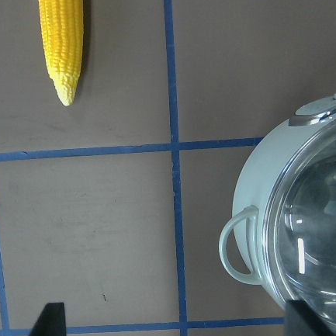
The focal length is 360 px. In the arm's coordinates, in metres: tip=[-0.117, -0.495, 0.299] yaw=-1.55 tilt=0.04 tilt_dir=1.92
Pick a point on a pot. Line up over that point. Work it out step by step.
Pot: pixel (252, 217)
Going straight down, the gripper lands at: (162, 198)
Error right in the picture ≈ 0.081 m
Error up in the picture ≈ 0.001 m
Picture right, in the arm's axes = (cos(yaw), sin(yaw)) = (cos(-1.55), sin(-1.55)) = (0.021, -1.000)
Picture up, in the arm's axes = (-sin(yaw), cos(yaw)) = (1.000, 0.021)
Move = error right · picture right + error up · picture up = 0.081 · (0.021, -1.000) + 0.001 · (1.000, 0.021) = (0.003, -0.081) m
New position = tip + move = (-0.117, -0.495) + (0.003, -0.081) = (-0.114, -0.576) m
Length of the move = √(0.003² + (-0.081)²) = 0.081 m
Lined up before the move (within 0.02 m)? 0.081 ≥ 0.02, so no
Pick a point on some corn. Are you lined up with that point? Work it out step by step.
Corn: pixel (63, 40)
Going straight down, the gripper lands at: (162, 198)
Error right in the picture ≈ -0.108 m
Error up in the picture ≈ 0.184 m
Picture right, in the arm's axes = (cos(yaw), sin(yaw)) = (cos(-1.55), sin(-1.55)) = (0.021, -1.000)
Picture up, in the arm's axes = (-sin(yaw), cos(yaw)) = (1.000, 0.021)
Move = error right · picture right + error up · picture up = -0.108 · (0.021, -1.000) + 0.184 · (1.000, 0.021) = (0.182, 0.112) m
New position = tip + move = (-0.117, -0.495) + (0.182, 0.112) = (0.065, -0.383) m
Length of the move = √(0.182² + 0.112²) = 0.214 m
Lined up (within 0.02 m)? 0.214 ≥ 0.02, so no
